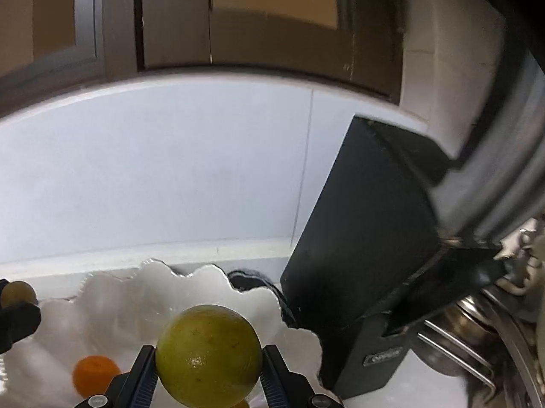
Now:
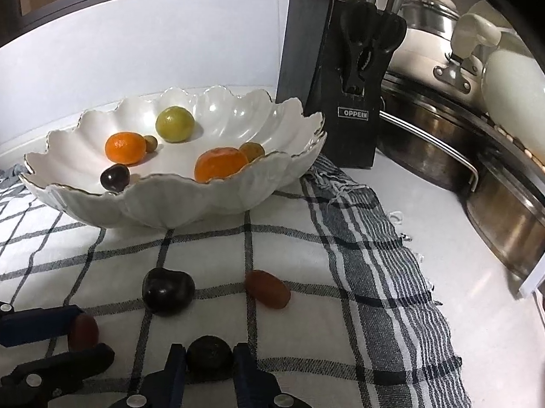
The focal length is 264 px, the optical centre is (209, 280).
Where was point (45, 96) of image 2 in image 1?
[2, 231]
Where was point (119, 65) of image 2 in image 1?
[85, 206]
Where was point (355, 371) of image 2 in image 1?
out of view
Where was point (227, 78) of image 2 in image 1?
[228, 229]
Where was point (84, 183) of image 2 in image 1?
out of view
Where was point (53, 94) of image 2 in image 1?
[11, 230]
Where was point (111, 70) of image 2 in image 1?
[75, 211]
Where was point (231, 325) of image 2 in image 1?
out of view
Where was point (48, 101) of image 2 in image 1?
[7, 237]
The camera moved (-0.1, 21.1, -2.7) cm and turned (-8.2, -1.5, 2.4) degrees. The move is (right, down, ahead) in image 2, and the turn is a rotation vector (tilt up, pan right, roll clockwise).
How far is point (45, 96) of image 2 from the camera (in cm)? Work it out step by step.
Match in image 1: (2, 231)
Lens distortion: too large to triangulate
Depth ≈ 29.1 cm
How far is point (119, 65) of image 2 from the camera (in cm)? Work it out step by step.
Match in image 1: (85, 206)
Lens distortion: too large to triangulate
Depth ≈ 28.4 cm
